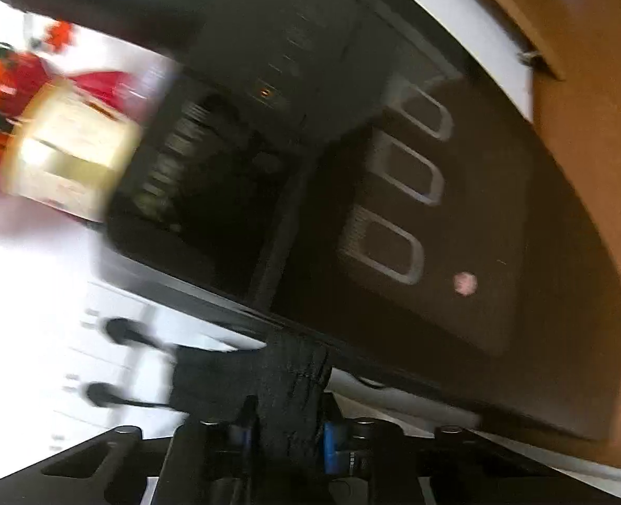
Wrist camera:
Looking at the spot at pixel (573, 298) and the spot at pixel (179, 205), what sits nearer the lens is the spot at pixel (179, 205).
As the crow flies, the spot at pixel (538, 187) to the spot at pixel (290, 162) is 0.31 metres.
Between the spot at pixel (290, 162) and the spot at pixel (538, 187), the one that comes first in depth is the spot at pixel (290, 162).
Between the spot at pixel (120, 65) and the spot at pixel (466, 309), the object deeper in the scene is the spot at pixel (120, 65).
The estimated depth of the spot at pixel (80, 329) from the camera is 0.39 metres.
Between the spot at pixel (466, 309) and the spot at pixel (120, 65), the distance is 0.47 metres.
The direct distance between the spot at pixel (573, 298) and the spot at pixel (179, 205) works out to 0.45 metres.
